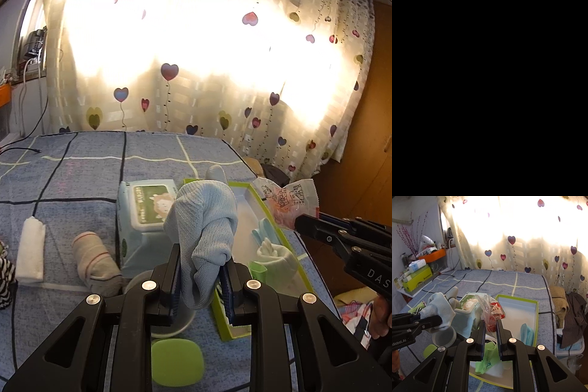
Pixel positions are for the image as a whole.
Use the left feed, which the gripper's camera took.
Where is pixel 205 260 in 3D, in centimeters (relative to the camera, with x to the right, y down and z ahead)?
(0.5, 3.2, 8.7)

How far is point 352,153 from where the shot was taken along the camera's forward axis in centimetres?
68.0

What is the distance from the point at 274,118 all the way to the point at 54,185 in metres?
0.868

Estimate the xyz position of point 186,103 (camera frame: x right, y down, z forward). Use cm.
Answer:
(-3.5, -32.3, 58.6)

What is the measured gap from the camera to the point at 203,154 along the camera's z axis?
0.526m

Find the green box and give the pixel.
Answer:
(272,223)

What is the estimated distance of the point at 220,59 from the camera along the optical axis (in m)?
0.515

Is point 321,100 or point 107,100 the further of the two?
point 321,100

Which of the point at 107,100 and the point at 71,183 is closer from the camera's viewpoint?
the point at 71,183

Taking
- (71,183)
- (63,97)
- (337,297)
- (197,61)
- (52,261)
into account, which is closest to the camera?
(52,261)

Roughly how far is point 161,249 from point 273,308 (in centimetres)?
15.3

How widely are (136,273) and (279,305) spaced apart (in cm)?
16.8

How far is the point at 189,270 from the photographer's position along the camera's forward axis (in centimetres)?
9.3

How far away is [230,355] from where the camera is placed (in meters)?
0.157

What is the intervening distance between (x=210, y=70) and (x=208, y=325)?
0.681 metres

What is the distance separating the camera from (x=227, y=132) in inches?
27.55

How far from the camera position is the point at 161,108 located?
60.4cm

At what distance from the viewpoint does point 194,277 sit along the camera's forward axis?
89 millimetres
